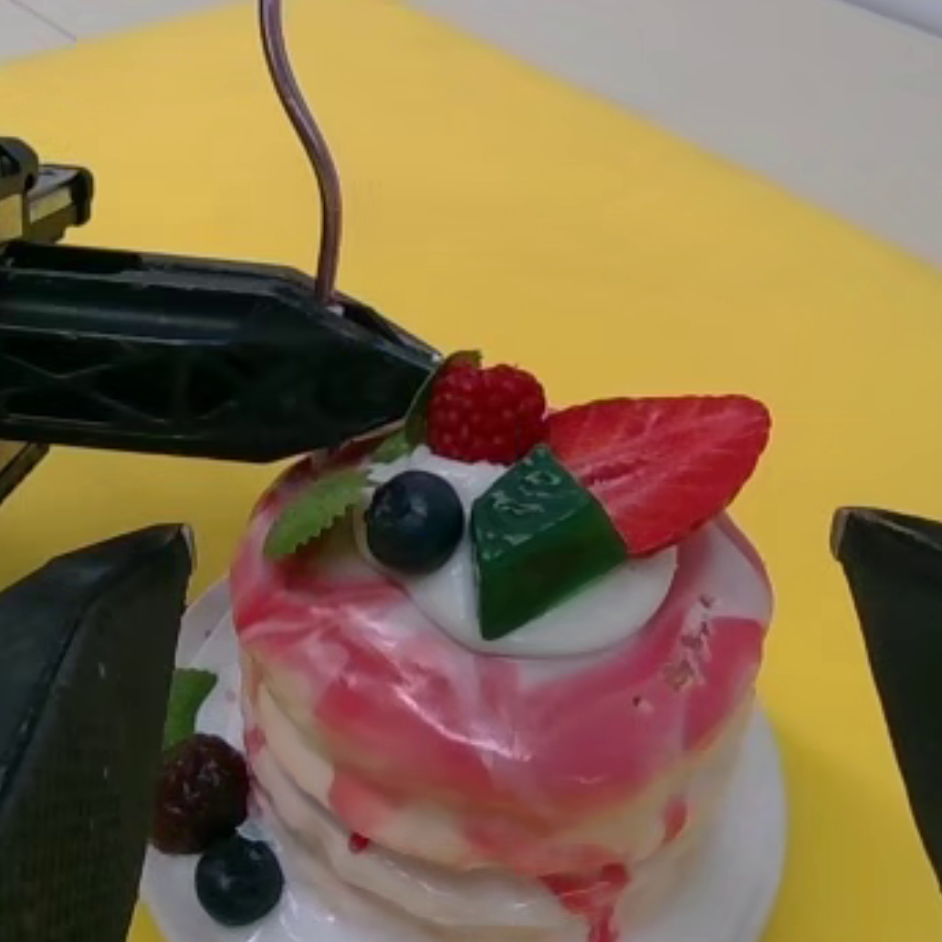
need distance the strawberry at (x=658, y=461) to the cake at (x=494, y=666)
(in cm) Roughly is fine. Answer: 4
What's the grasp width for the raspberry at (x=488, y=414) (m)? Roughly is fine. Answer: 0.02
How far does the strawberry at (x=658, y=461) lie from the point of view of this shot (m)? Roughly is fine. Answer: 0.15
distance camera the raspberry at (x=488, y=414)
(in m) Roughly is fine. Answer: 0.16
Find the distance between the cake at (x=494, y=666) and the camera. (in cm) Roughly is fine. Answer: 14
